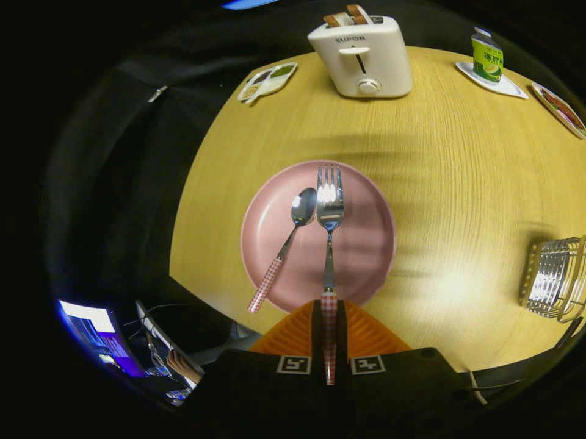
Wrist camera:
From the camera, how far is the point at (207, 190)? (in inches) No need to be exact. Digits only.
15
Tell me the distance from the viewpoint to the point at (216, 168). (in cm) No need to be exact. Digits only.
40
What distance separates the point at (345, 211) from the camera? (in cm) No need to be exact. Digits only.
23
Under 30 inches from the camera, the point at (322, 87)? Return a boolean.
True
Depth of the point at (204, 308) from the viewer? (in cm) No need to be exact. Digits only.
88
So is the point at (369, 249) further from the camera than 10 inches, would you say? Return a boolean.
False
